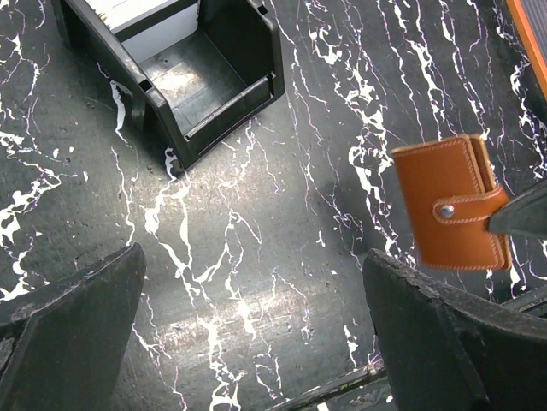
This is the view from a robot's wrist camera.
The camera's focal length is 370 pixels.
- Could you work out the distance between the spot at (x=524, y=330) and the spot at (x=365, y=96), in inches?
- 14.7 inches.
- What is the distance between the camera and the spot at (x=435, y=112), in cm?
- 44.7 centimeters.
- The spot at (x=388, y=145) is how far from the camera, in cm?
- 41.3 centimeters.
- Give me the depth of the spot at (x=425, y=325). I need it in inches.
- 3.7 inches.
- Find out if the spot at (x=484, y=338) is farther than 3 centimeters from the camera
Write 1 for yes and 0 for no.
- 1
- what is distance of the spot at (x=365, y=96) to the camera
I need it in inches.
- 16.1 inches.
